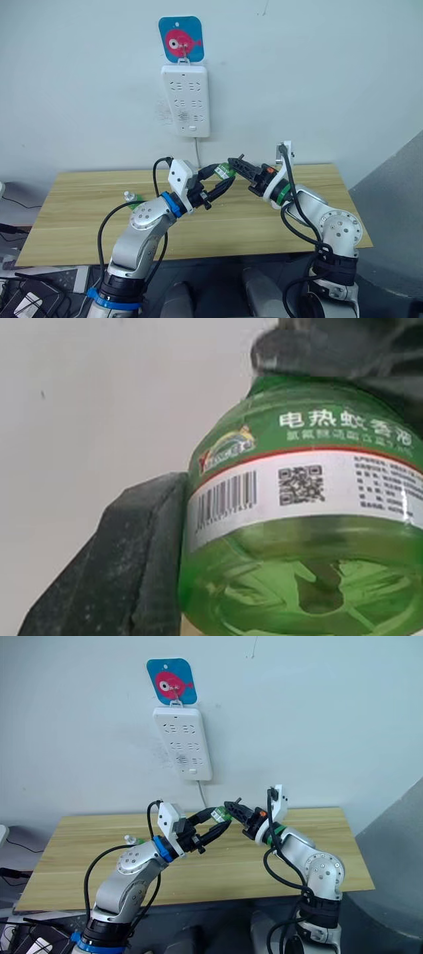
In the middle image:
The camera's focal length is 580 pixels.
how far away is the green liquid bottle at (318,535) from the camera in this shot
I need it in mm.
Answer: 74
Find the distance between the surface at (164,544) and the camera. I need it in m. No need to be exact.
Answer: 0.08
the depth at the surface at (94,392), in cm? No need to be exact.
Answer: 31
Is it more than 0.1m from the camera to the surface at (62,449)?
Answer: Yes
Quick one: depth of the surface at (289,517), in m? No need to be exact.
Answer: 0.07
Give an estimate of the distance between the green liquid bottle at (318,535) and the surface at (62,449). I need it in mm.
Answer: 254
